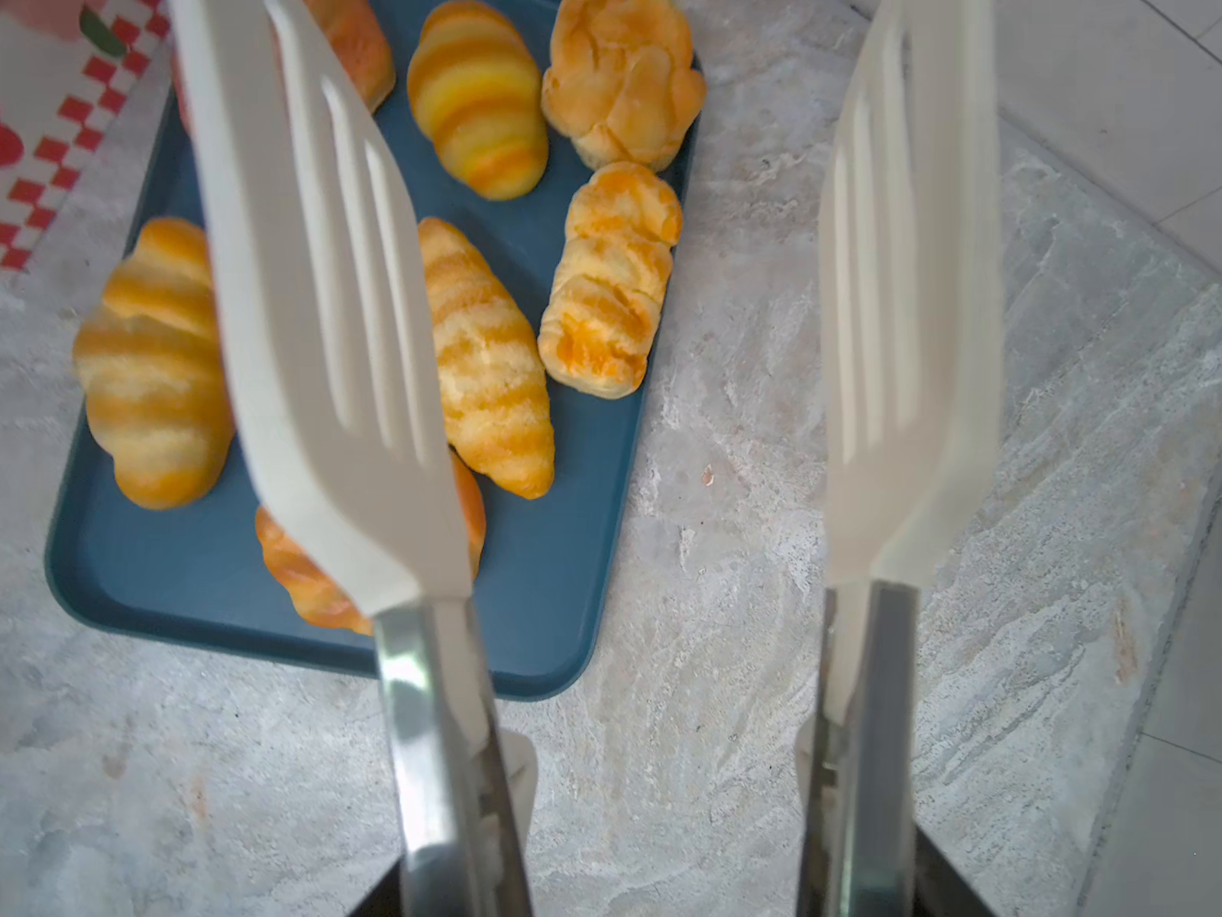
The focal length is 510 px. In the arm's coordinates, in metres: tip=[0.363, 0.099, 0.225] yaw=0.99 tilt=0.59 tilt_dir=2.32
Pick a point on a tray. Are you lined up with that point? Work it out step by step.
Tray: pixel (169, 578)
Spot straight below the gripper: (595, 631)
Error right in the image: about -0.219 m
Error up in the image: about 0.030 m
Image right, in the arm's axes = (cos(yaw), sin(yaw)) = (cos(0.99), sin(0.99)) = (0.549, 0.836)
Image up, in the arm's axes = (-sin(yaw), cos(yaw)) = (-0.836, 0.549)
Move = error right * image right + error up * image up = -0.219 * (0.549, 0.836) + 0.030 * (-0.836, 0.549) = (-0.145, -0.167) m
Target = tip + move = (0.363, 0.099) + (-0.145, -0.167) = (0.218, -0.068) m
Length of the move = sqrt((-0.145)^2 + (-0.167)^2) = 0.221 m
Lined up (within 0.02 m)? 0.221 >= 0.02, so no
